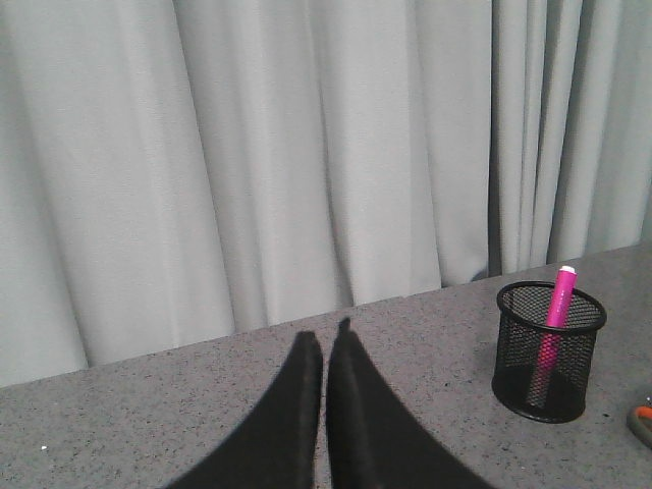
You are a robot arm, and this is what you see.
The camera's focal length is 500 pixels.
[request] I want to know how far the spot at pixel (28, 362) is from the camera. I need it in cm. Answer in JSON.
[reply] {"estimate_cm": 51.2}
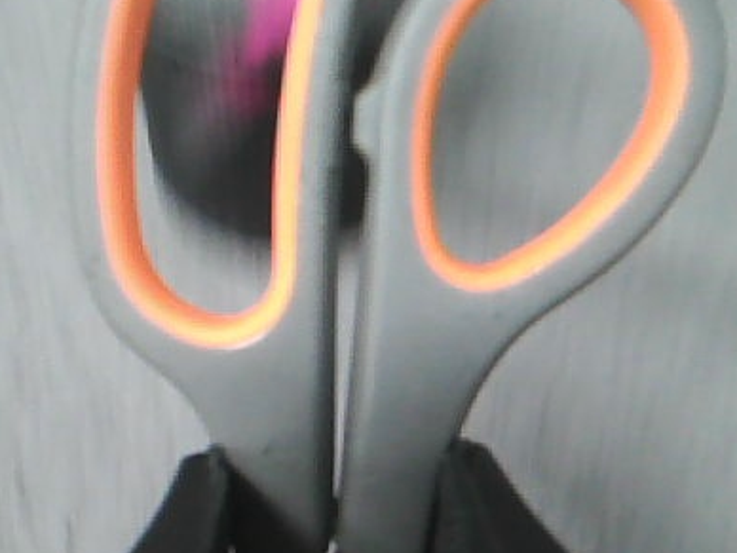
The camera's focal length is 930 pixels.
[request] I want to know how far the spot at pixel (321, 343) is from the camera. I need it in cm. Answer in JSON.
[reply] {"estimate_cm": 10.9}
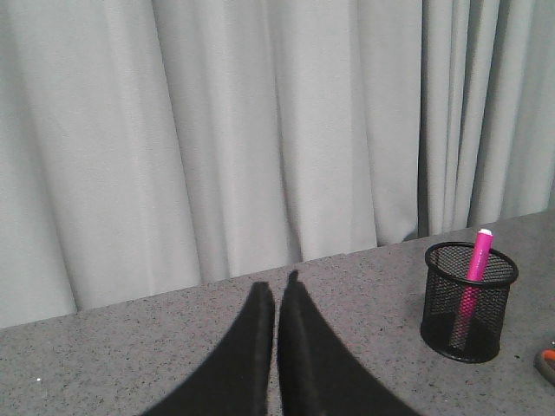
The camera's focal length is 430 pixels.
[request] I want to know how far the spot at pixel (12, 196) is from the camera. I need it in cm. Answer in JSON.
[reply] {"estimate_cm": 47.2}
